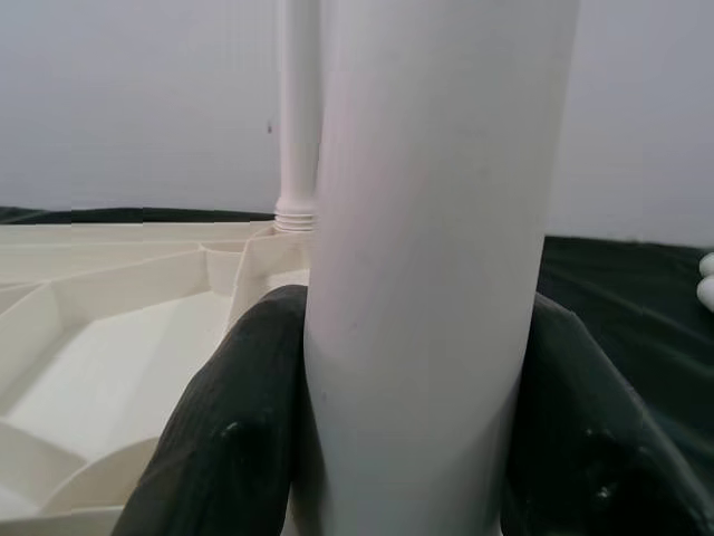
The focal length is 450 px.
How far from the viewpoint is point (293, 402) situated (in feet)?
0.202

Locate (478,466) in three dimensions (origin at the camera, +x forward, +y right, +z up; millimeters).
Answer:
(65, 17, -29)

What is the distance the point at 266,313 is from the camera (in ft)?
0.241

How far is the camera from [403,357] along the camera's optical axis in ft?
0.194

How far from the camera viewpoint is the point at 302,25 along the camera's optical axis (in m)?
0.354

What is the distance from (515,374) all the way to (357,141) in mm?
40

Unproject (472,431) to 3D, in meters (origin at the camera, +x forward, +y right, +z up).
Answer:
(0.063, 0.016, -0.023)

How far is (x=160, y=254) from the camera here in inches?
14.48

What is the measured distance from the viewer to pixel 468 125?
0.186ft

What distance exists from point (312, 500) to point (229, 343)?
2.7cm

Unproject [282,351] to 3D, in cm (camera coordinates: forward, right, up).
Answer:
(6.5, -1.1, -1.2)

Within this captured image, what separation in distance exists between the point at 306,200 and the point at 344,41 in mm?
341

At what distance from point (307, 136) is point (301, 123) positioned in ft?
0.039

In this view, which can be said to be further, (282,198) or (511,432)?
(282,198)

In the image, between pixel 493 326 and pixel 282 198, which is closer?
pixel 493 326

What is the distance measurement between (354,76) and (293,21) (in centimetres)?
33.7

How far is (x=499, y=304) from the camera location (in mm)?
61

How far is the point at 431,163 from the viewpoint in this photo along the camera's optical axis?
5.7 cm

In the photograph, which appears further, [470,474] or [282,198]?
[282,198]

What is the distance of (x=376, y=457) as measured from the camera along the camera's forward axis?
62 mm

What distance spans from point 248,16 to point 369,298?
0.553m
